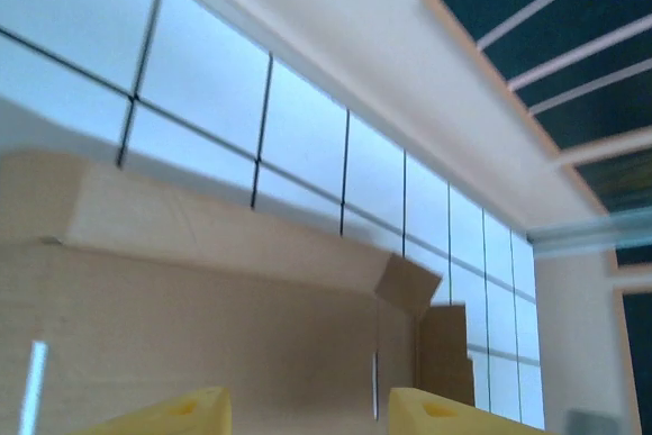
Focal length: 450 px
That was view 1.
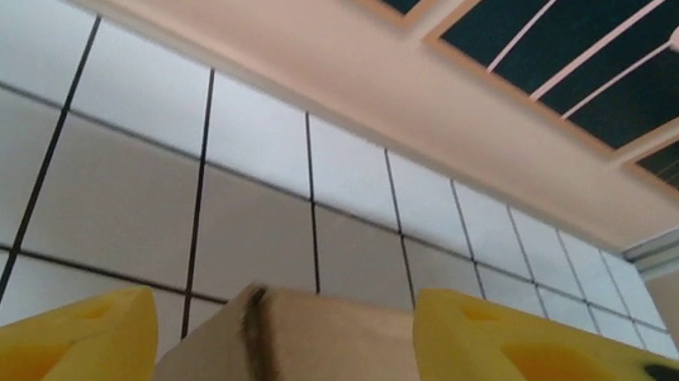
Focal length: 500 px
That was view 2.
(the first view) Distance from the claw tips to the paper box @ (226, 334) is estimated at 21 cm.
